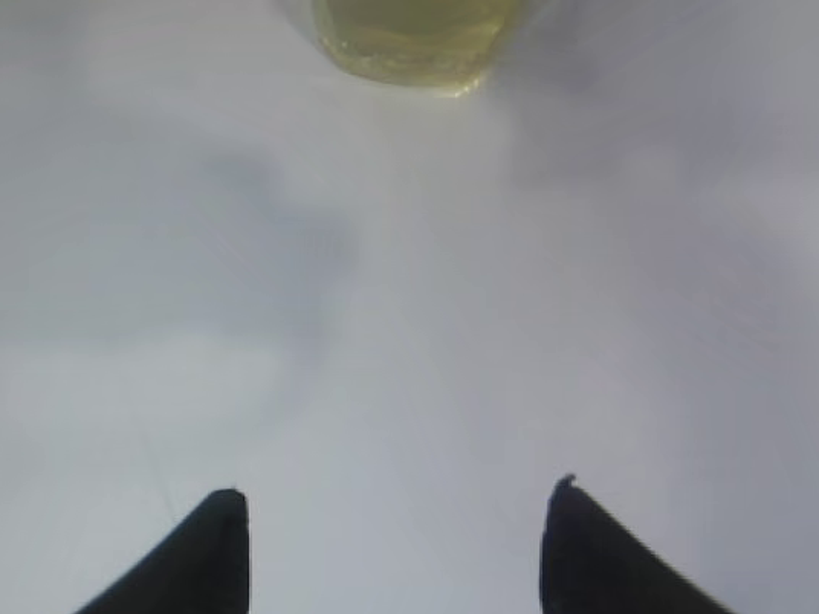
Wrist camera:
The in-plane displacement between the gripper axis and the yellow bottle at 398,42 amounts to 0 inches right and 3 inches up.
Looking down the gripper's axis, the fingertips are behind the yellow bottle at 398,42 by 5 inches.
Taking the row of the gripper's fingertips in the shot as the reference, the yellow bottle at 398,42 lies above it.
